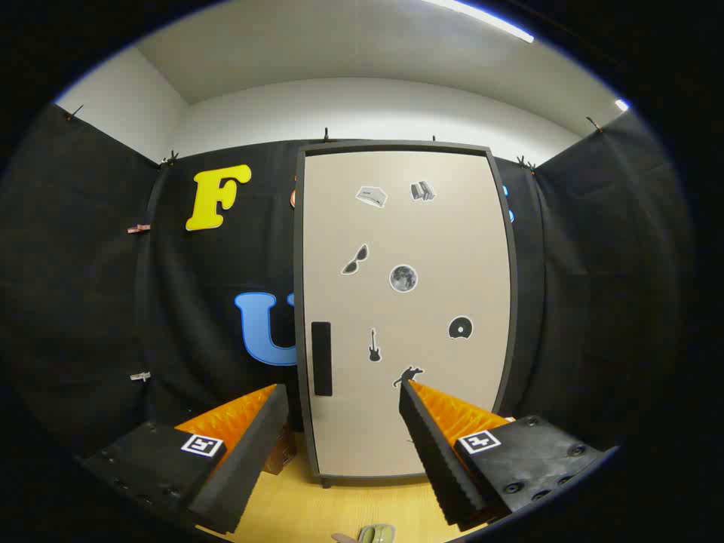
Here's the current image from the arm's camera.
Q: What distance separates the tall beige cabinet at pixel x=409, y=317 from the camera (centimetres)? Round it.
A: 36 centimetres.
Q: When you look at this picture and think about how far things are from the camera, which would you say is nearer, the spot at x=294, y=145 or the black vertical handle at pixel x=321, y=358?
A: The black vertical handle at pixel x=321, y=358.
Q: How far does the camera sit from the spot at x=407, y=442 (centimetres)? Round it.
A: 35 centimetres.
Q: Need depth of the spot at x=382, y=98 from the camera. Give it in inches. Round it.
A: 37 inches.
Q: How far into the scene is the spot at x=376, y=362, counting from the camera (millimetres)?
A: 354 millimetres.
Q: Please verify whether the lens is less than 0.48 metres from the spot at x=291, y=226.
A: No.
